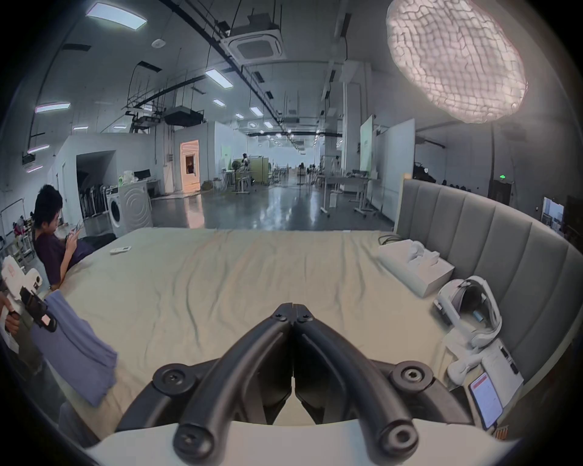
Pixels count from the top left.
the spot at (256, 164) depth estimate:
6527 millimeters
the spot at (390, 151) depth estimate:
2803 millimeters
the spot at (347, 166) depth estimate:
5393 millimeters
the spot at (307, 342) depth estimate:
70 millimeters
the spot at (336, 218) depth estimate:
3038 millimeters
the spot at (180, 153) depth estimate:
6020 millimeters
